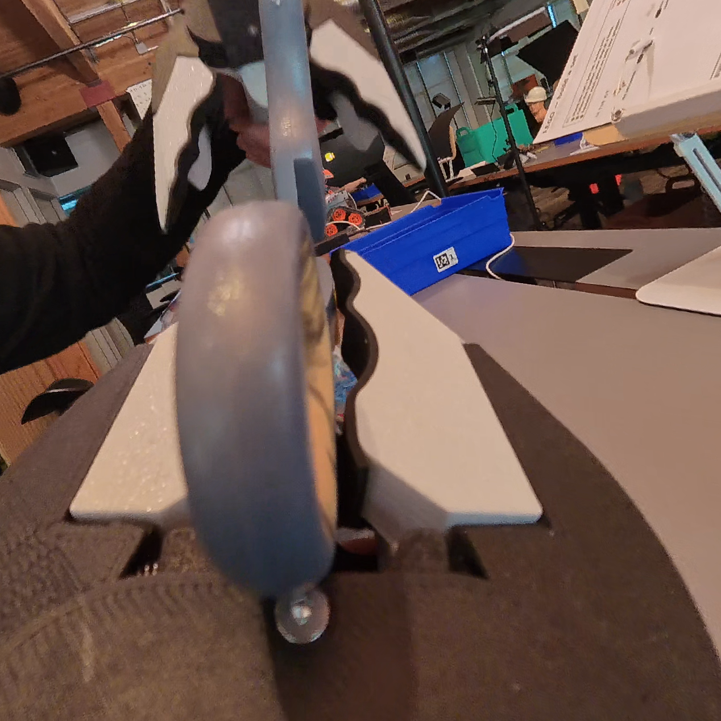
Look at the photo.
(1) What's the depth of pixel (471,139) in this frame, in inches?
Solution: 125.8 inches
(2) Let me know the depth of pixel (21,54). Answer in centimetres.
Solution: 373.5 centimetres
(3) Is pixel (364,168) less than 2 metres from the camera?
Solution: no
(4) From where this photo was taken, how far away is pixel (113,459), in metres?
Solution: 0.069 metres
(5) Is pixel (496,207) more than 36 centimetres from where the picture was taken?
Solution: yes
